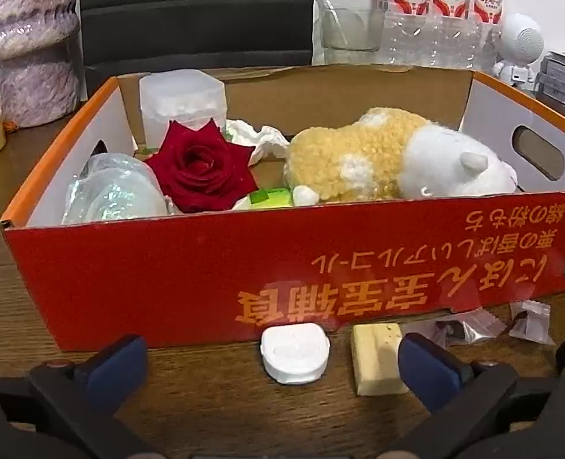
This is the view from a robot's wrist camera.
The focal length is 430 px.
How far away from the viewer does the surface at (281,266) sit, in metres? ~0.16 metres
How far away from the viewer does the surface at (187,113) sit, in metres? ~0.23 metres
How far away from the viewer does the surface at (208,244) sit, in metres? ~0.15 metres
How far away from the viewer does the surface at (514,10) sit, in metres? ~0.56 metres
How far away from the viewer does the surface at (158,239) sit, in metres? ~0.15 metres
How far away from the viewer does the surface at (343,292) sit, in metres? ~0.18 metres
